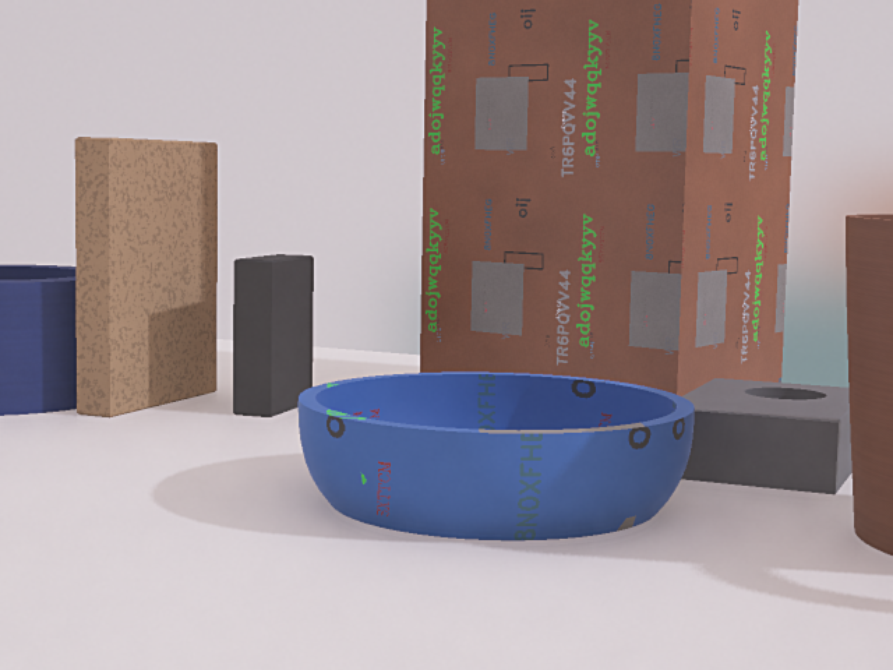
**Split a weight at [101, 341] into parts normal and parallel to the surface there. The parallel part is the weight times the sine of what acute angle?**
approximately 90 deg

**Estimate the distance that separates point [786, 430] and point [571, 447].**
approximately 10.1 centimeters

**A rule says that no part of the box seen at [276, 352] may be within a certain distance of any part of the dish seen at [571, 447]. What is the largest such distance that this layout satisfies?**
approximately 9.6 centimeters

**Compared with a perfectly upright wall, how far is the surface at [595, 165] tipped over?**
approximately 0 deg

